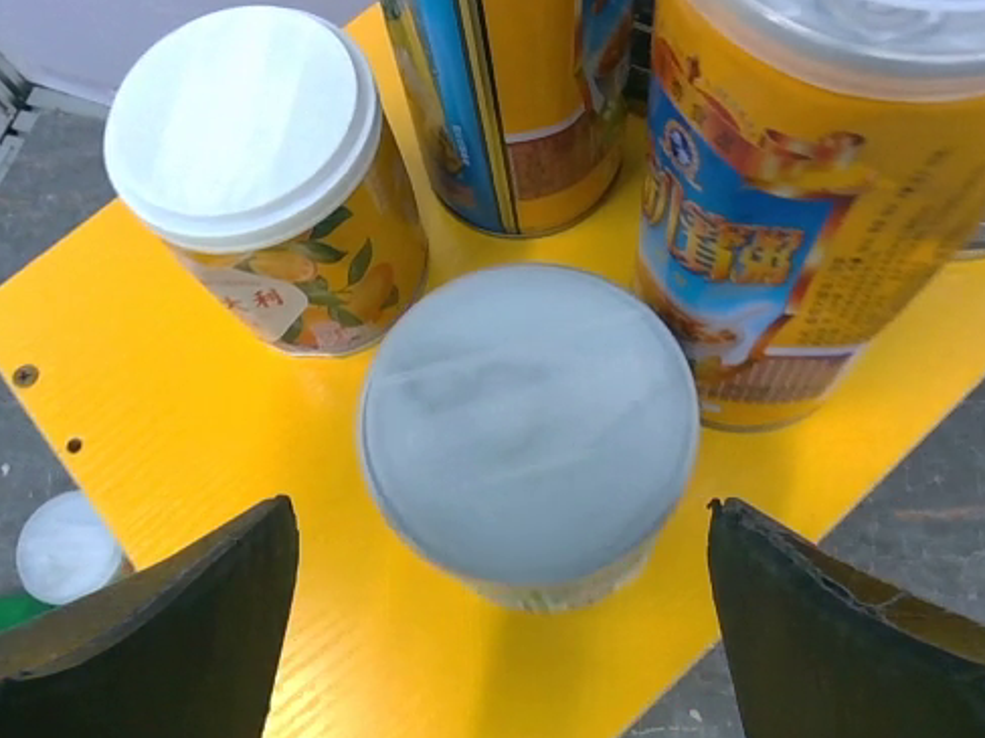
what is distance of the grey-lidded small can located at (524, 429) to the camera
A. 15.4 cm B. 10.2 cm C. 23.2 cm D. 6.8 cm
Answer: A.
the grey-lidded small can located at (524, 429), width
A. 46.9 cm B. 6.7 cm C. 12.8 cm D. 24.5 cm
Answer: B.
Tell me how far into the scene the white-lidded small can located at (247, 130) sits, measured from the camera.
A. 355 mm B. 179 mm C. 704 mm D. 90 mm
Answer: B.
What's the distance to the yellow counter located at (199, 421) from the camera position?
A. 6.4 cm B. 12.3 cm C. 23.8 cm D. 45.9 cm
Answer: C.
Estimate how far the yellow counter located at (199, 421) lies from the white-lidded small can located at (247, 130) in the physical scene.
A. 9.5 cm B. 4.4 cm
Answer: A.
